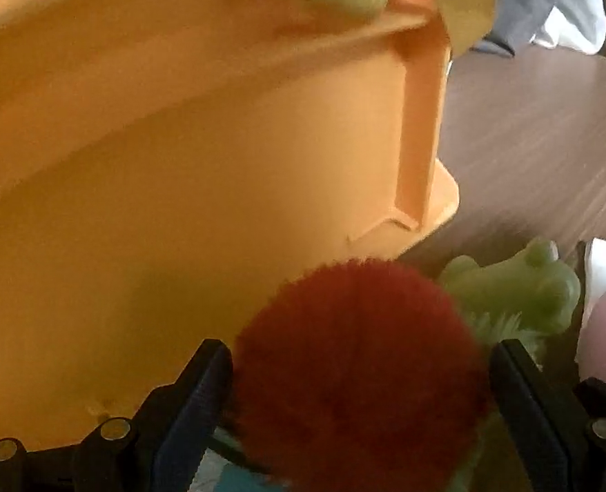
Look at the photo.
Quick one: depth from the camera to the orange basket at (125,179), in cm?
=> 9.4 cm
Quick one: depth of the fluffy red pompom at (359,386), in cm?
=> 9.5 cm
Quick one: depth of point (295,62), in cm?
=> 10.4 cm
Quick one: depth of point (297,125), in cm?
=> 12.0 cm
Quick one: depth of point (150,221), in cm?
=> 10.8 cm
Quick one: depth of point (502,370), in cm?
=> 9.7 cm
